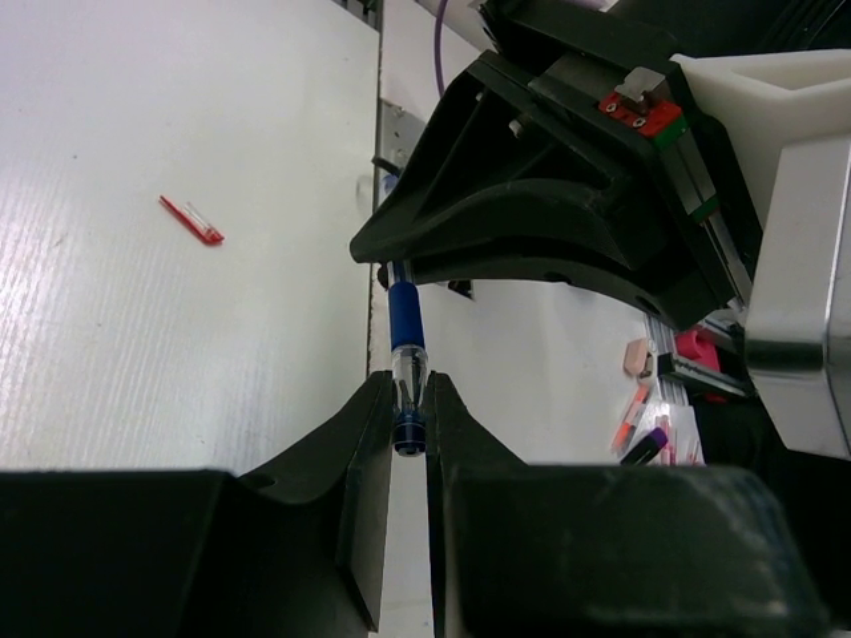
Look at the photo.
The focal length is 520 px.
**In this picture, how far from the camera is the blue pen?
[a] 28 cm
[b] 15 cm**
b

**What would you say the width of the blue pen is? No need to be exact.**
1 cm

